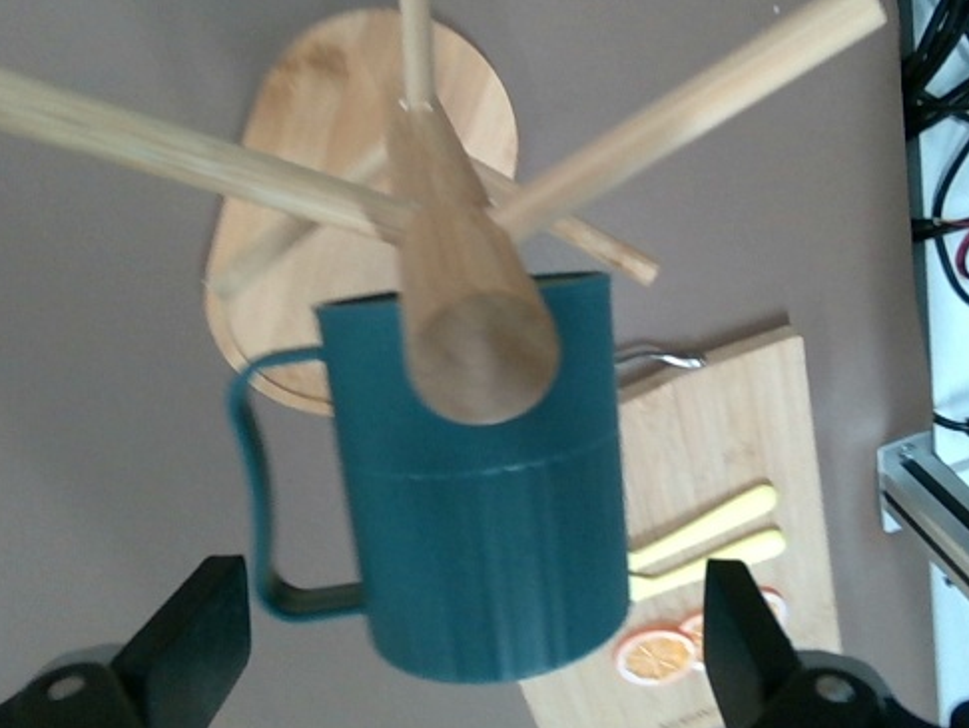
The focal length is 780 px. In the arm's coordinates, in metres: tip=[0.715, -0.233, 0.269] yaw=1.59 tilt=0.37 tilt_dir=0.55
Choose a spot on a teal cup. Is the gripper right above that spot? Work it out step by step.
Teal cup: at (489, 527)
Spot straight below the gripper: (476, 603)
Gap right in the image ~ 0.003 m
Gap up in the image ~ 0.024 m
Image right, in the arm's axes = (cos(yaw), sin(yaw)) = (cos(1.59), sin(1.59)) = (-0.019, 1.000)
Image up, in the arm's axes = (-sin(yaw), cos(yaw)) = (-1.000, -0.019)
Move = gap right * image right + gap up * image up = 0.003 * (-0.019, 1.000) + 0.024 * (-1.000, -0.019) = (-0.024, 0.003) m
Target = tip + move = (0.715, -0.233) + (-0.024, 0.003) = (0.691, -0.230) m
Distance to move = sqrt((-0.024)**2 + 0.003**2) = 0.024 m
Lined up (within 0.02 m)? 0.024 >= 0.02, so no
